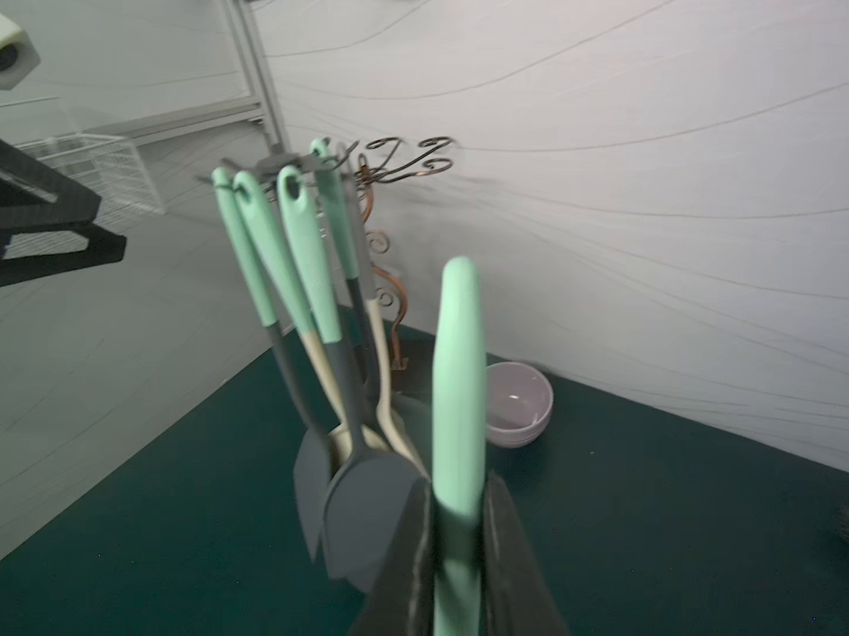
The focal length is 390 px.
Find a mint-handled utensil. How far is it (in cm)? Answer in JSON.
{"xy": [460, 341], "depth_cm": 7.5}
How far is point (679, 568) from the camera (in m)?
0.409
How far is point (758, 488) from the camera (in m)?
0.472
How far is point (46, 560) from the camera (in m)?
0.473
